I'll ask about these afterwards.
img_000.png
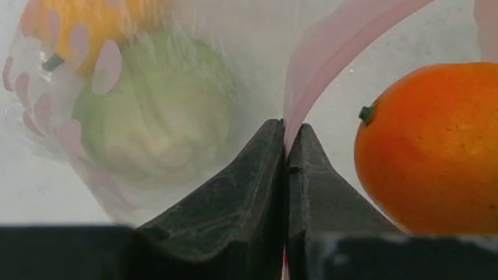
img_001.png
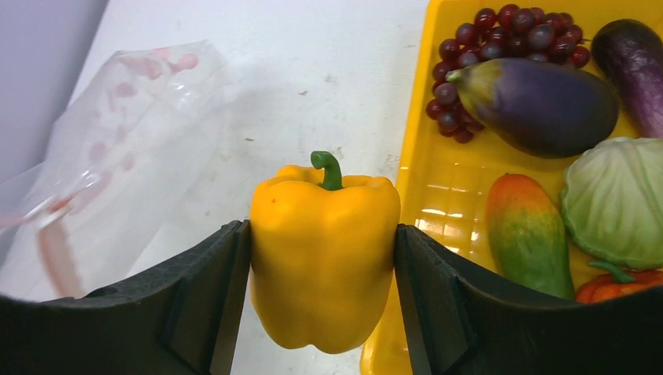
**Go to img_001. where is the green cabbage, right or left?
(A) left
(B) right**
B

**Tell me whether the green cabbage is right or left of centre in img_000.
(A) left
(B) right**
A

